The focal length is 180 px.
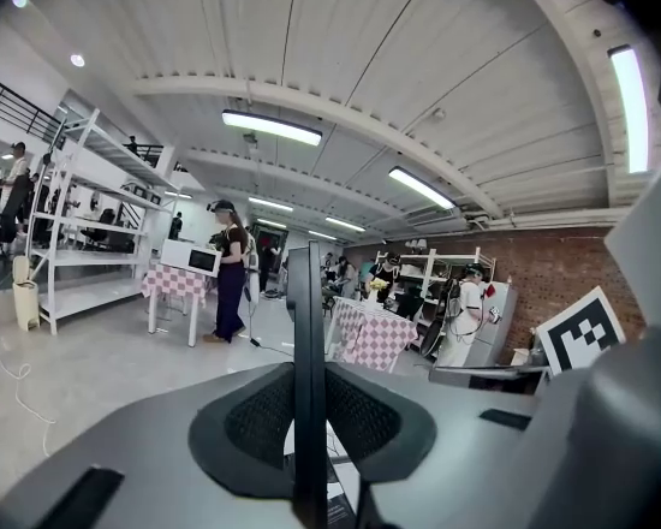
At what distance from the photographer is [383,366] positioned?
1.619m

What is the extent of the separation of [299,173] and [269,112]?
1.602 m

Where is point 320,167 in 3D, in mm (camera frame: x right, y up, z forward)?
(-161, 1830, 3215)

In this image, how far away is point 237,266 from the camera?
64.64 inches

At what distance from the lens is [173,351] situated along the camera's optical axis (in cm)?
118.7

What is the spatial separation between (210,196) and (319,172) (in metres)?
3.311

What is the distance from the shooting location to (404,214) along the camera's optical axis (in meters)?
4.024

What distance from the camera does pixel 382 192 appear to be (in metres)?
3.676

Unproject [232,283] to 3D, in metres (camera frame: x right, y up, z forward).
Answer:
(-0.969, -0.179, 1.627)

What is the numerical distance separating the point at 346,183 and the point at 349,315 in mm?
2857

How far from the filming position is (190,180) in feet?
13.495

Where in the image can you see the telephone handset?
(307, 387)

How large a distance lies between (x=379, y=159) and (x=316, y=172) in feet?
4.325

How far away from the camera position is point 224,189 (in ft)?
14.332

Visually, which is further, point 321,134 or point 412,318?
point 412,318

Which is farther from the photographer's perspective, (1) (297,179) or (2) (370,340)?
(1) (297,179)

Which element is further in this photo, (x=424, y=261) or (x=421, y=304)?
(x=424, y=261)

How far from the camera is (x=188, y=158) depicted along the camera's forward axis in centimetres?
284.4
